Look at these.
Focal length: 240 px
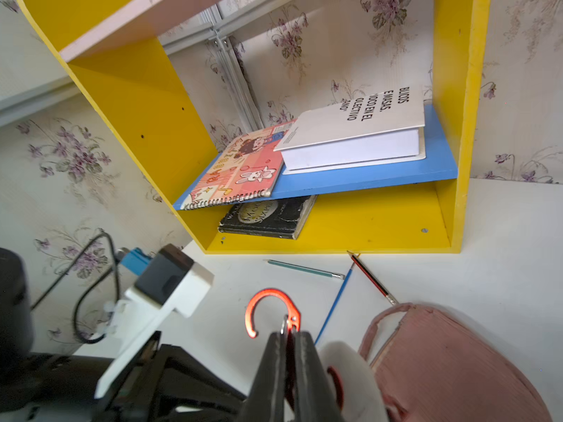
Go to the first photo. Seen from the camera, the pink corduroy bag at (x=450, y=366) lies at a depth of 24 centimeters.
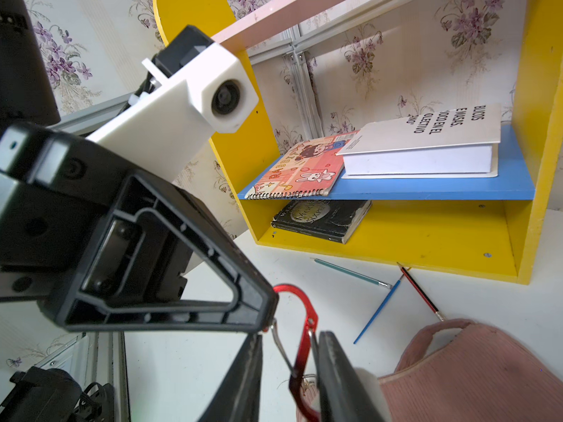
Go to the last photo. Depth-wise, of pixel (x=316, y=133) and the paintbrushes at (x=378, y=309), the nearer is the paintbrushes at (x=378, y=309).
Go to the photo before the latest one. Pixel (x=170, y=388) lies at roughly 17 centimeters from the camera.
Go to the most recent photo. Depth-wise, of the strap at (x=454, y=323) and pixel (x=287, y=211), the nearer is the strap at (x=454, y=323).
